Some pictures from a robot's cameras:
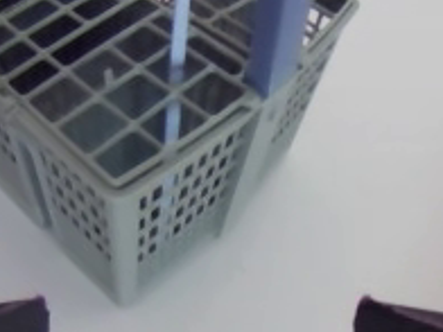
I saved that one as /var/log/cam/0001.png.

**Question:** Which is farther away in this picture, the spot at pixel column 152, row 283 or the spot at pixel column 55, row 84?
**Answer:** The spot at pixel column 152, row 283.

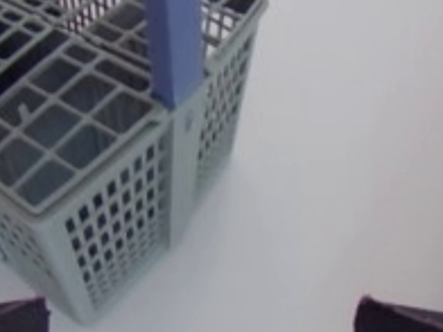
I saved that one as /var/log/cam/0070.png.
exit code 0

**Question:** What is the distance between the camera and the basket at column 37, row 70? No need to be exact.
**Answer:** 19 cm.

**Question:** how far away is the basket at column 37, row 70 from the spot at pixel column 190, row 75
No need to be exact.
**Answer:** 6 cm.

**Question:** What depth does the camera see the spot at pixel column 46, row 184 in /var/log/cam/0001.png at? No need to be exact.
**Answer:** 20 cm.

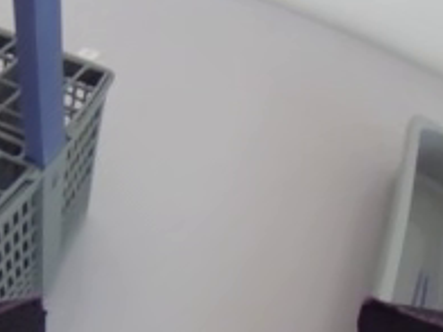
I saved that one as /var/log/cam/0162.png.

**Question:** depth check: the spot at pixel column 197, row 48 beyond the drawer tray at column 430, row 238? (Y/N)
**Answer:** Y.

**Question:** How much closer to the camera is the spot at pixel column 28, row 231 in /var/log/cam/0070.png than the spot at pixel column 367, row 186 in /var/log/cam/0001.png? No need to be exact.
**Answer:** 14 cm.

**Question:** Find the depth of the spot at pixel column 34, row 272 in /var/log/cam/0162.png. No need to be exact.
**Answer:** 26 cm.

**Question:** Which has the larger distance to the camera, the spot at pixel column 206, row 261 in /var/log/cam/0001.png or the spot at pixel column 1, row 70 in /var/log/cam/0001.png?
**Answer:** The spot at pixel column 206, row 261 in /var/log/cam/0001.png.

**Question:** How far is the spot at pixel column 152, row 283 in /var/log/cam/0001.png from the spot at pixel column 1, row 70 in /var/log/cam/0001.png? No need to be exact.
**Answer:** 13 cm.

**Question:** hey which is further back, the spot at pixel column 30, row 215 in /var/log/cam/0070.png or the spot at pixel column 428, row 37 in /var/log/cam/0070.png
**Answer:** The spot at pixel column 428, row 37 in /var/log/cam/0070.png.

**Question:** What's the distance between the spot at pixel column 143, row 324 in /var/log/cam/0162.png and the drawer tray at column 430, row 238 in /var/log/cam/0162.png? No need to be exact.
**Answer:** 27 cm.

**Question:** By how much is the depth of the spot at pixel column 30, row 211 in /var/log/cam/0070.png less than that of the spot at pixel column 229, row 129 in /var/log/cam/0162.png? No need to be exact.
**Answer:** 30 cm.

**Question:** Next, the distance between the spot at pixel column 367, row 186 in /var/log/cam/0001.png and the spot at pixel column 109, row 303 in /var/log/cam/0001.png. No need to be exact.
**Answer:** 17 cm.

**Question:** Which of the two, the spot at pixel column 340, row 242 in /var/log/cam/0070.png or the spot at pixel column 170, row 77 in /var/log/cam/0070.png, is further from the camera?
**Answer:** The spot at pixel column 340, row 242 in /var/log/cam/0070.png.

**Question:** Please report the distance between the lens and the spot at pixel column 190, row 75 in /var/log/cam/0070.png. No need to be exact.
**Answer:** 19 cm.

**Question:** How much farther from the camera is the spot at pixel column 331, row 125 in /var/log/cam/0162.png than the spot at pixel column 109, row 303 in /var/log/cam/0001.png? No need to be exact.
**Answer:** 26 cm.

